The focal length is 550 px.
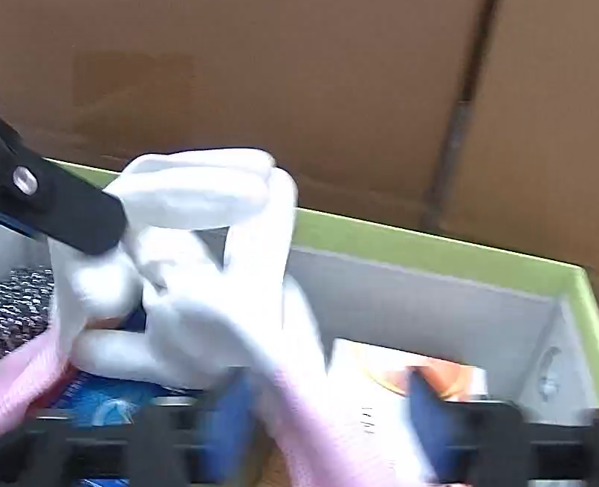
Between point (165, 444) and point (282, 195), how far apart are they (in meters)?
0.13

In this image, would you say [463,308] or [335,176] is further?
[335,176]

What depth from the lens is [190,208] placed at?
0.18 m

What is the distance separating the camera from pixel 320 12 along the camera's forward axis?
9.49 inches

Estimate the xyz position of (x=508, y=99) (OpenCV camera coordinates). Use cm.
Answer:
(9.6, -6.7, 23.8)

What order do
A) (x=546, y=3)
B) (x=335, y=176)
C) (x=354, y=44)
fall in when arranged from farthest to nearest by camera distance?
(x=335, y=176) > (x=354, y=44) > (x=546, y=3)

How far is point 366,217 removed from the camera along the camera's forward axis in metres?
0.28

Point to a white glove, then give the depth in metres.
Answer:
[201,202], 0.185 metres

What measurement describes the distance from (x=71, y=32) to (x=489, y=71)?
0.22 m

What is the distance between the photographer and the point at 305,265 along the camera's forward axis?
256mm

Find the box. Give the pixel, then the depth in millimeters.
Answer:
(587, 306), 206 millimeters

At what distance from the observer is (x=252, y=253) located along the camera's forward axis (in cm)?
18.4

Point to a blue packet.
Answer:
[111, 403]

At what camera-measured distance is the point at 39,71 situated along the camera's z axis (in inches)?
11.06

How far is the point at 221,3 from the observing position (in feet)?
0.81

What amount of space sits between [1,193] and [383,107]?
0.595 ft

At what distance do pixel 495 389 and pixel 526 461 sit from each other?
0.20 m

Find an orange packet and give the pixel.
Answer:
(446,373)

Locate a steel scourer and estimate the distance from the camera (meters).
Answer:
(0, 314), 0.233 meters

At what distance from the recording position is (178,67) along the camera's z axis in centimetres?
26.6

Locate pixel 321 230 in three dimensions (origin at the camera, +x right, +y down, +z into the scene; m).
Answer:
(0.010, -0.006, 0.247)

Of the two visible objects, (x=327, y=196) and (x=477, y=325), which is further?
(x=327, y=196)
